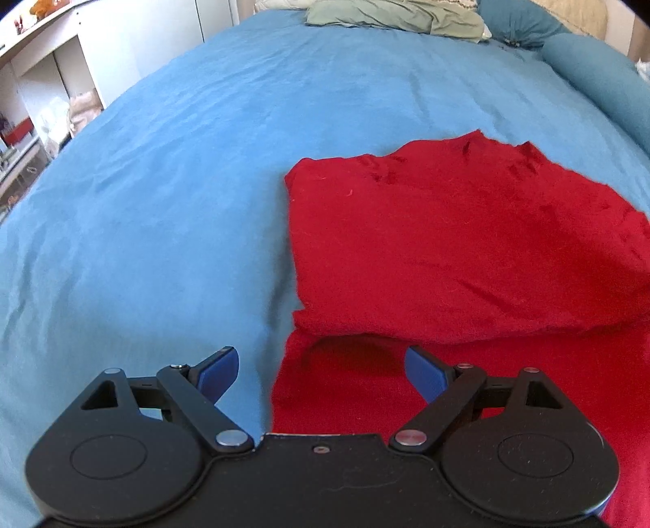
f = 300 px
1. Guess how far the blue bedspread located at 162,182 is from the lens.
Depth: 0.245 meters.
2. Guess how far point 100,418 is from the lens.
Depth: 0.055 meters.
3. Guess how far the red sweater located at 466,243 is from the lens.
Depth: 0.188 meters.
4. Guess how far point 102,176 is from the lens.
Depth: 0.261 meters.
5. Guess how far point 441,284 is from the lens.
Depth: 0.170 meters.
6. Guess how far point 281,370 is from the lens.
Depth: 0.148 meters.
